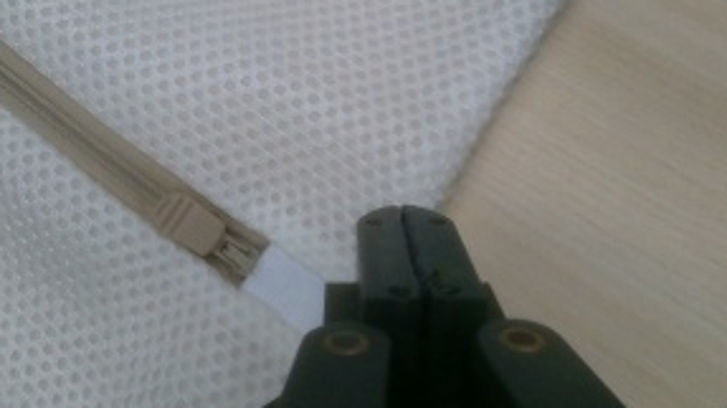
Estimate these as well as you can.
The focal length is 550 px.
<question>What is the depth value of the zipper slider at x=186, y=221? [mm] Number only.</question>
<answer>136</answer>
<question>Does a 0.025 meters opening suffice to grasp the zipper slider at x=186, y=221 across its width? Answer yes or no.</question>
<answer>yes</answer>
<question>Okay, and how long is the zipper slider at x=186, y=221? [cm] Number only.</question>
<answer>2.9</answer>
